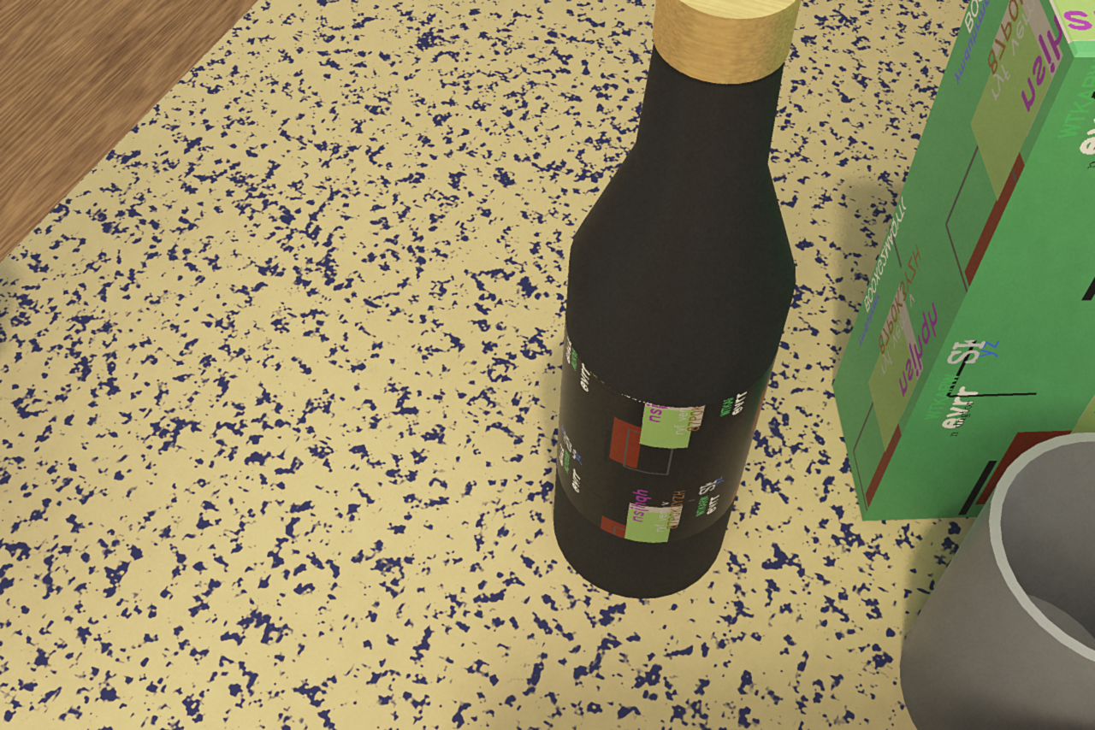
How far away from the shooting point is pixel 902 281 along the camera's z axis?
405mm

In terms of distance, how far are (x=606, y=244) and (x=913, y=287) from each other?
122mm

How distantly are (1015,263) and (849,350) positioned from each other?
125 millimetres

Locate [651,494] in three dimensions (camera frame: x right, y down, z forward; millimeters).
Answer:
(31, 38, 380)

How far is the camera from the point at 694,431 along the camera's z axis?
35.2 centimetres

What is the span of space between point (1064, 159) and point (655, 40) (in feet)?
0.358

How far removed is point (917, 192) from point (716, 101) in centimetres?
13.6

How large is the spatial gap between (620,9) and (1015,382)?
0.306 metres

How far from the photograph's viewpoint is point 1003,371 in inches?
15.11

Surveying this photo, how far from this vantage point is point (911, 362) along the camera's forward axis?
1.308 ft

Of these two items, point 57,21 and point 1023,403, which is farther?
point 57,21

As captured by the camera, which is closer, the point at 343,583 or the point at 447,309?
the point at 343,583

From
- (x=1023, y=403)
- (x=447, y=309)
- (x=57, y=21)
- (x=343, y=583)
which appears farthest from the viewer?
(x=57, y=21)

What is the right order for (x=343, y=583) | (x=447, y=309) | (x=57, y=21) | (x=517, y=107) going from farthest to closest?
(x=57, y=21) > (x=517, y=107) > (x=447, y=309) > (x=343, y=583)

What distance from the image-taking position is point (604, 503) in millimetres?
393

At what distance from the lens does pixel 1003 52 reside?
1.061ft

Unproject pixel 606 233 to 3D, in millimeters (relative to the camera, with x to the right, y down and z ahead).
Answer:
(15, -33, 320)

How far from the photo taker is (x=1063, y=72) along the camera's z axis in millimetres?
291

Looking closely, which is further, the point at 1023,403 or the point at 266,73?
the point at 266,73

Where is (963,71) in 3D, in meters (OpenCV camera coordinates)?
(0.113, -0.080, 0.350)

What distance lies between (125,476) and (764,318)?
0.816ft

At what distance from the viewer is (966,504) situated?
1.473ft

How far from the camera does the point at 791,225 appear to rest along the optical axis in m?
0.537
